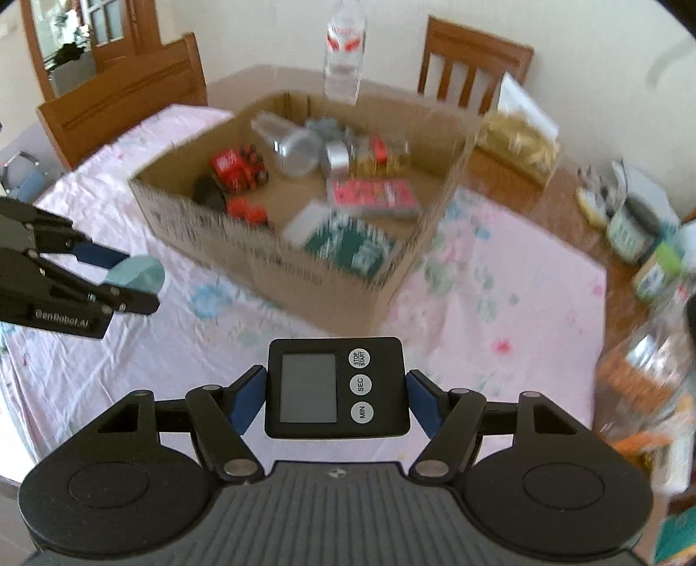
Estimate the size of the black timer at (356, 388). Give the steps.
Actual size: about 5.7 cm
Opposite edges: (266, 390), (406, 387)
Size in the image = sqrt((406 - 266)^2 + (390 - 387)^2) = 140 px
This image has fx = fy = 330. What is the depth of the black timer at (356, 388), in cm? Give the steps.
Distance = focal length * actual size / size in the image = 330 * 5.7 / 140 = 13.4 cm
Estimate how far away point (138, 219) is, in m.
0.311
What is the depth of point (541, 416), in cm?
7.5
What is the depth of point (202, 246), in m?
0.248
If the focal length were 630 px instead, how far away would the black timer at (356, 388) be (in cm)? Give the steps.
Distance = focal length * actual size / size in the image = 630 * 5.7 / 140 = 25.6 cm
